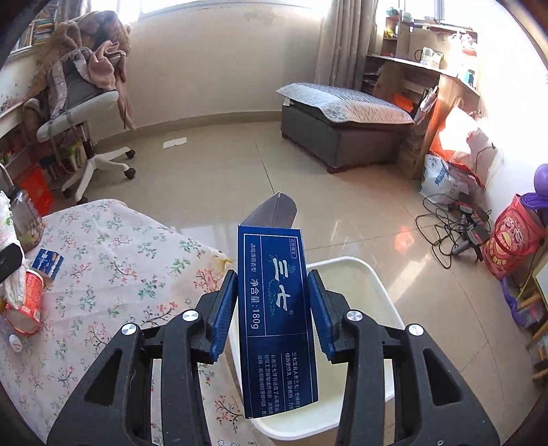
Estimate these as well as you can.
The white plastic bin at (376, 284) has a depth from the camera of 278 mm.
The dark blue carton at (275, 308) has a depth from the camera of 100 mm.
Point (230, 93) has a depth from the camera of 1388 mm.
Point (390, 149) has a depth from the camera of 1052 mm.
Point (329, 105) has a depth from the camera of 778 mm.
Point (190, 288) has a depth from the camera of 274 mm.
